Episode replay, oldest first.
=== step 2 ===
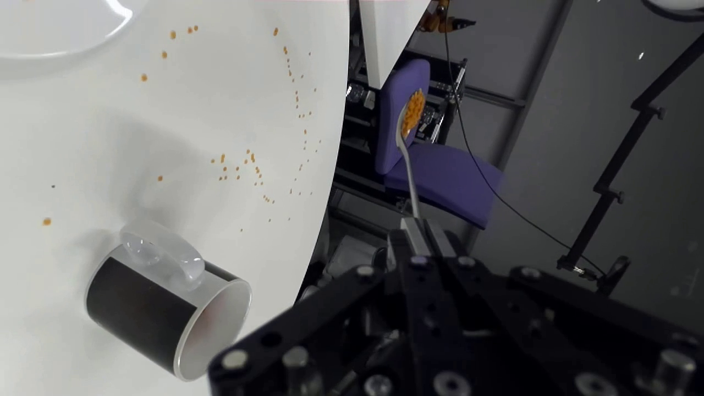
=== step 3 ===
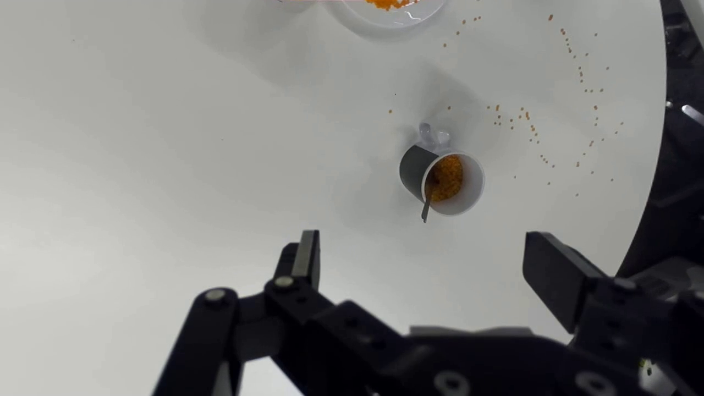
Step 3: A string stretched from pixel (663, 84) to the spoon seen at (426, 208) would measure 0.5 m.
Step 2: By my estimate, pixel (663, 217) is 2.7 m from the camera.
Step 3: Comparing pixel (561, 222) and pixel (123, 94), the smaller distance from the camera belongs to pixel (123, 94).
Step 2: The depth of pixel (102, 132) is 0.3 m.
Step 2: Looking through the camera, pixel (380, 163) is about 1.6 m away.
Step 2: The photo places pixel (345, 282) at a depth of 0.1 m.
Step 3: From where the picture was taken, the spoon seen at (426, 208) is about 0.5 m away.
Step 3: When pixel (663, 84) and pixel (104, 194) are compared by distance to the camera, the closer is pixel (104, 194).
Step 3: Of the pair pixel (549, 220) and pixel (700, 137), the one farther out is pixel (700, 137).
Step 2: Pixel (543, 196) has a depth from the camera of 2.9 m.
